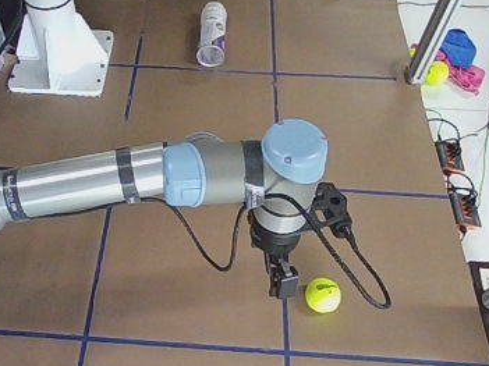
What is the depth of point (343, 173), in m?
1.26
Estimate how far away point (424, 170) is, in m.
1.26
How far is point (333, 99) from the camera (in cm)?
140.3
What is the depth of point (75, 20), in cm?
134.2
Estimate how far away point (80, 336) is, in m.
1.02
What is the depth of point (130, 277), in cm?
109.6
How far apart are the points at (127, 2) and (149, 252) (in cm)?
91.2
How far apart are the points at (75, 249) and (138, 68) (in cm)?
60.5
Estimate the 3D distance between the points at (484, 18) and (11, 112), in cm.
159.6
